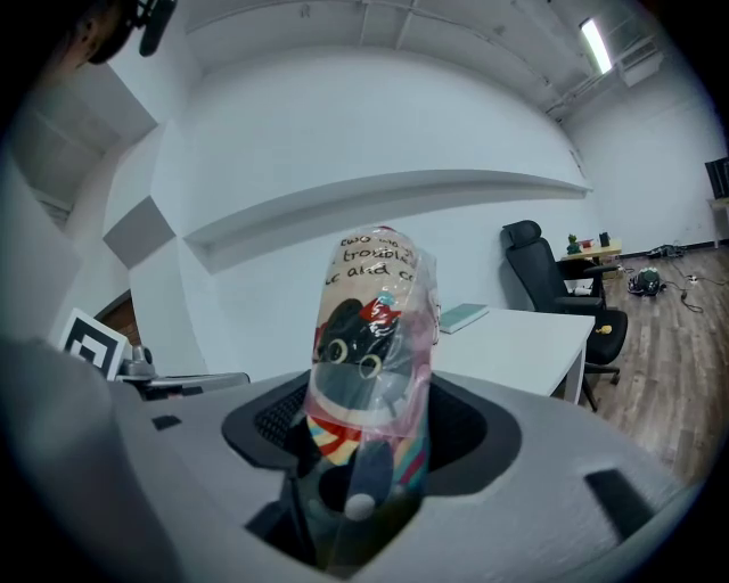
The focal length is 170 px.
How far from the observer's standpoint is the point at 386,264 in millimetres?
96

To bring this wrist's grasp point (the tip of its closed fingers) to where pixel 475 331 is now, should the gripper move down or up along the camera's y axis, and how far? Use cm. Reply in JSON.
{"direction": "down", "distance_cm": 11.6}

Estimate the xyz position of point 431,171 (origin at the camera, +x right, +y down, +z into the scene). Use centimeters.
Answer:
(31.8, -57.6, 72.5)

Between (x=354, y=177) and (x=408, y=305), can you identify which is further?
(x=354, y=177)

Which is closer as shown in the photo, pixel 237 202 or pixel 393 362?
pixel 393 362

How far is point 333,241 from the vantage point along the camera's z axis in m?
0.779

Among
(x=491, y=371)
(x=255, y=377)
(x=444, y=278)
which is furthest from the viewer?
(x=444, y=278)

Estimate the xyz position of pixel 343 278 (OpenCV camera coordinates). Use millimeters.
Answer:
(-13, -5, 95)

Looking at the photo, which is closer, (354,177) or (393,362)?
(393,362)

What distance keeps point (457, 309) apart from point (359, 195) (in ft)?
2.524

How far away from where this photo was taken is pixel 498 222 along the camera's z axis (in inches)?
38.27

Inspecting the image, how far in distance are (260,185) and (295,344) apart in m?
0.701

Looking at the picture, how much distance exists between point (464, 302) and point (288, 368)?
3.163ft

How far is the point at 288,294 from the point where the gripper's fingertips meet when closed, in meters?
0.716

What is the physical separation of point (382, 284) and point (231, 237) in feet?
3.049

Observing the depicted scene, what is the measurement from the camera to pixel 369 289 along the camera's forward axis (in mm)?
89

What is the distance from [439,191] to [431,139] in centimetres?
30.1

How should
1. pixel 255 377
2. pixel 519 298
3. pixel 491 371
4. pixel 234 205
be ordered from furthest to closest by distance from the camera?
pixel 519 298 → pixel 255 377 → pixel 234 205 → pixel 491 371

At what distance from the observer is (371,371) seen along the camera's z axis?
0.074m

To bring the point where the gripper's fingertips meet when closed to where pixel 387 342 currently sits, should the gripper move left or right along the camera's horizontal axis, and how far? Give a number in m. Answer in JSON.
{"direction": "right", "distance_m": 0.017}

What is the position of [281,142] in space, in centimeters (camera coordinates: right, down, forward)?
(-38.1, -65.4, 59.1)

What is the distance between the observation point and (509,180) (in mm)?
975

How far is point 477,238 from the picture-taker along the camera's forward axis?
0.926 metres

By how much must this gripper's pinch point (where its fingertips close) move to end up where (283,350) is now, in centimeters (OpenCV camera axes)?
(-37.4, 23.0, 60.9)

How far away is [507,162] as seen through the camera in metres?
0.843

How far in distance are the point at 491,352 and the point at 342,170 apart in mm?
859

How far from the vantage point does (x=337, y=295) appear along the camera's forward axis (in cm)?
9.2
